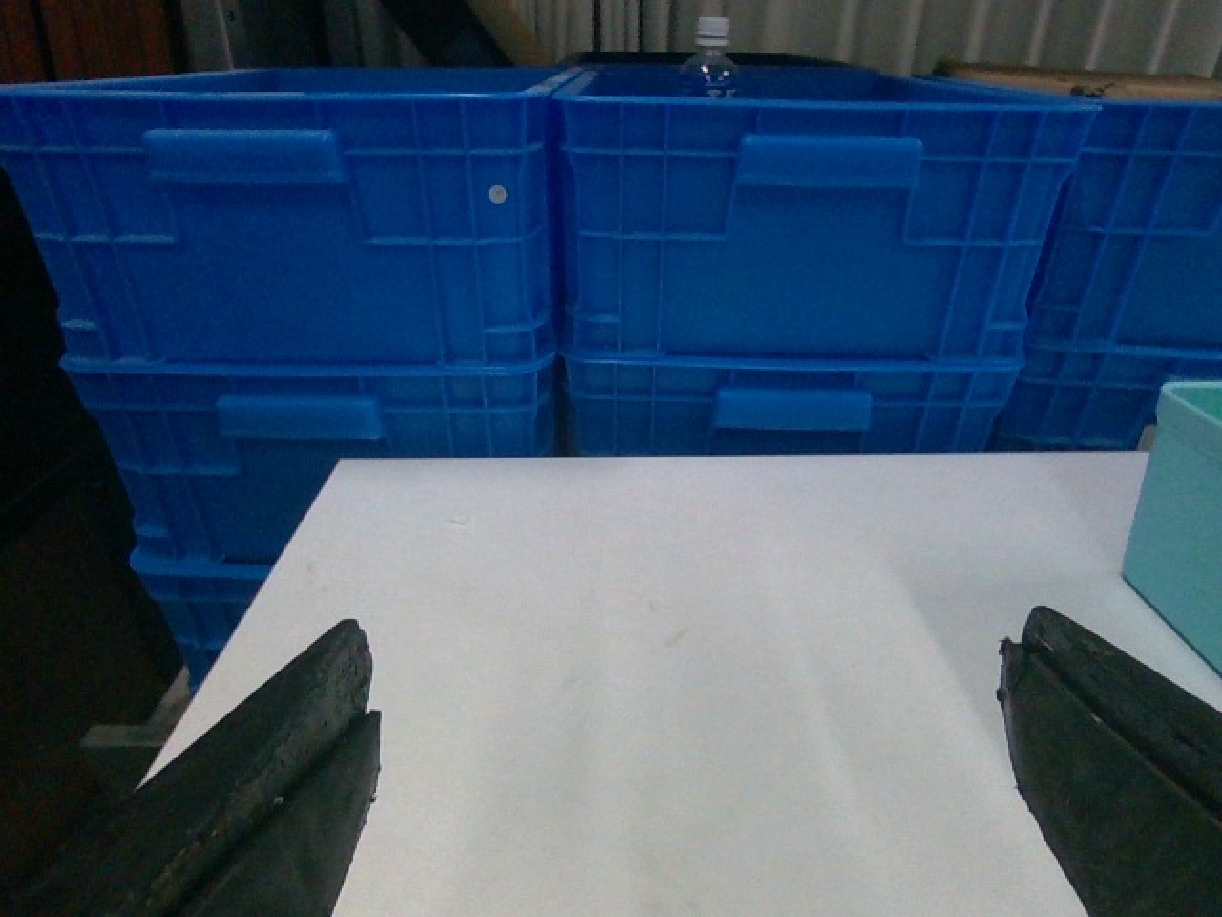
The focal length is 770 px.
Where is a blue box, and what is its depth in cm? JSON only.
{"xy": [837, 211], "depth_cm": 46.6}
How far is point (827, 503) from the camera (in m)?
0.464
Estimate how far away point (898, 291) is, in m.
0.494
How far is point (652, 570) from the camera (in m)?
0.410
